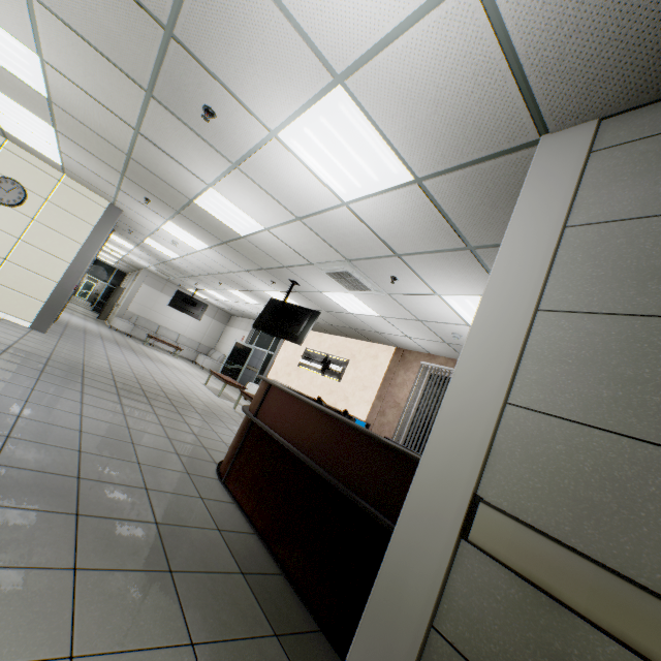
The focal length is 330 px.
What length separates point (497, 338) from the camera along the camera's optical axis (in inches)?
65.8

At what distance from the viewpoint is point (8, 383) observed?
3631mm

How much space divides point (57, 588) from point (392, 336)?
23.5 feet

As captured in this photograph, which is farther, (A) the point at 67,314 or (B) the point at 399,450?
(A) the point at 67,314

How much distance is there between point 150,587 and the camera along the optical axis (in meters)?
1.78

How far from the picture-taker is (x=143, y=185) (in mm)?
5785

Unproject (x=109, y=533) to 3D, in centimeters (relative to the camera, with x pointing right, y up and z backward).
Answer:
(-136, -125, -204)

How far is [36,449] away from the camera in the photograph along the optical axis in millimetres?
2592

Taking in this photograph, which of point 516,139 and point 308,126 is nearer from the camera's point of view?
point 516,139

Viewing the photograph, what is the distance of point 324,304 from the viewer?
7.99 metres

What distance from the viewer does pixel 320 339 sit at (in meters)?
11.8

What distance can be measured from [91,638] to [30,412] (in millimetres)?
2655

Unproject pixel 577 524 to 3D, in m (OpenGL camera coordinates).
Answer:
(0.88, -0.69, -1.18)

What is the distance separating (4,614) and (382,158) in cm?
344

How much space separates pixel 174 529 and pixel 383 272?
3.88 meters

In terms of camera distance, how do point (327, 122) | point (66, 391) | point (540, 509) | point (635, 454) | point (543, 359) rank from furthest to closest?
point (66, 391) > point (327, 122) > point (543, 359) > point (540, 509) > point (635, 454)

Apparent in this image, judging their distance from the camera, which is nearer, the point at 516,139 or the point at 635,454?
the point at 635,454

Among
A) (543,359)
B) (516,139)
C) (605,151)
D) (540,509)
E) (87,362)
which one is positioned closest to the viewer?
(540,509)

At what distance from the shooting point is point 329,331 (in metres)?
10.9

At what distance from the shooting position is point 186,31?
2445mm

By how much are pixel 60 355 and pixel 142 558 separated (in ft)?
18.2

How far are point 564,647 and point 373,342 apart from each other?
8.68 m

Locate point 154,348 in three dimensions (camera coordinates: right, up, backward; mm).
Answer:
(-8383, -860, -15734)
